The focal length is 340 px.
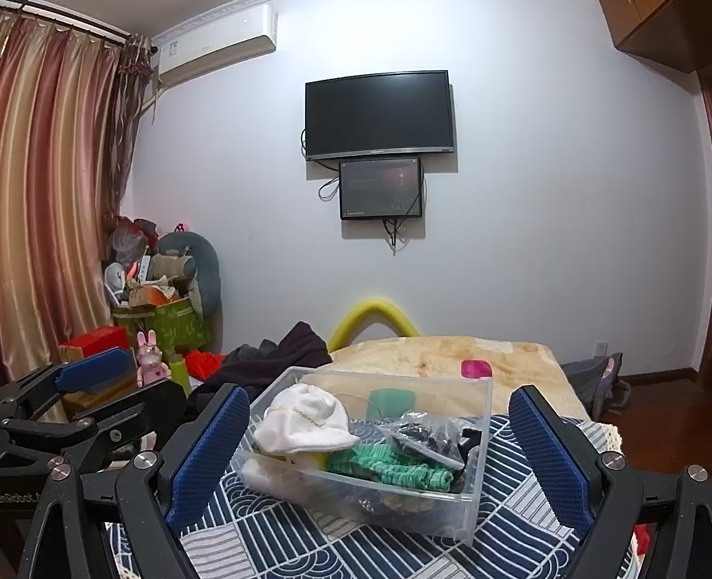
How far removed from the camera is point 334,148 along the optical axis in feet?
5.097

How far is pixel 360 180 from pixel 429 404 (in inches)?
53.15

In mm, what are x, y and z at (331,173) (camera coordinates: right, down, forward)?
(-126, -583, 1641)

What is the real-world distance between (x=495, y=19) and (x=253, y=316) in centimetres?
216.3

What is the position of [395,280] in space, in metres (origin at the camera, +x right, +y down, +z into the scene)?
(0.193, -0.047, 1.680)

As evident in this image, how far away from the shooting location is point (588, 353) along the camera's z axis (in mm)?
1530

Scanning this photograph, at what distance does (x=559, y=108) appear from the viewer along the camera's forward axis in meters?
1.324

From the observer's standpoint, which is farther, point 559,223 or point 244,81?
point 244,81

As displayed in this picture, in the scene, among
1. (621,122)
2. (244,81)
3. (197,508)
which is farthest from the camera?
(244,81)

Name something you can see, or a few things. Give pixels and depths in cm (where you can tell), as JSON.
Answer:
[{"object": "clear plastic bin", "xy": [458, 512]}, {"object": "white cloth pouch", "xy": [304, 418], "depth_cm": 28.6}]

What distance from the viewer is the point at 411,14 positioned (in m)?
1.379

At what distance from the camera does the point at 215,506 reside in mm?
286

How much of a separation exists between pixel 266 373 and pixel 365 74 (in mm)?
1427

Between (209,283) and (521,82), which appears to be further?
(209,283)

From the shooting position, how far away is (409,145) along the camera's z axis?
1.478 meters

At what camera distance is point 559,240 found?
1.462 m

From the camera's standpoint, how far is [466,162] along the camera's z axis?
4.908ft

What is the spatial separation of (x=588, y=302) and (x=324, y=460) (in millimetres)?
1737
